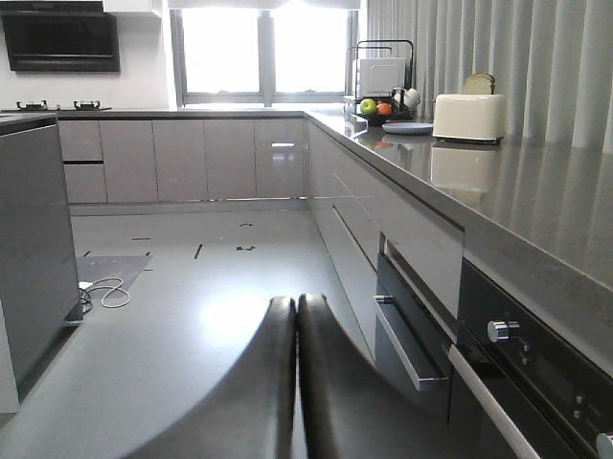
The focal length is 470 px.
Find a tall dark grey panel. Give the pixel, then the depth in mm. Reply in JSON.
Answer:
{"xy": [34, 240], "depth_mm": 1731}

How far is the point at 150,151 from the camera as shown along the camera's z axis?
3.869m

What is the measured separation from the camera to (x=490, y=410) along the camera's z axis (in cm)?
70.4

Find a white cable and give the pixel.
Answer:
(113, 282)

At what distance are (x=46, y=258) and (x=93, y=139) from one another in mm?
2214

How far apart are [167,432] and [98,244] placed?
11.316 ft

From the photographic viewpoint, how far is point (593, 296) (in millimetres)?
507

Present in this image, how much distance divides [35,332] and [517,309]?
1690 millimetres

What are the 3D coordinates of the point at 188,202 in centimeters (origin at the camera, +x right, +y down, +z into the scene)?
(-90.6, -5.2, 400.1)

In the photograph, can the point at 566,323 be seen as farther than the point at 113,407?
No

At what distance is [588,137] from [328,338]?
1616 mm

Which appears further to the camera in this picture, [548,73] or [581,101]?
[548,73]

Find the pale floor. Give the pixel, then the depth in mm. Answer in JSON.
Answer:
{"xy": [192, 315], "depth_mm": 2204}

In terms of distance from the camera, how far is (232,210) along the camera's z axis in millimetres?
4039

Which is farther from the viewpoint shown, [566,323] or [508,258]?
[508,258]

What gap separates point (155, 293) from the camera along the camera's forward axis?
96.23 inches

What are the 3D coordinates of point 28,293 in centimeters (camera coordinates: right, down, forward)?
(-94.3, 30.0, 168.7)

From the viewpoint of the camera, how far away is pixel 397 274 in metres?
1.306

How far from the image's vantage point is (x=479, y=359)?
30.86 inches

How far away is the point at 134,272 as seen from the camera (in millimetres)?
2737

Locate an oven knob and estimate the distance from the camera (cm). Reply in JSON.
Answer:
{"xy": [500, 330], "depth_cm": 68.7}
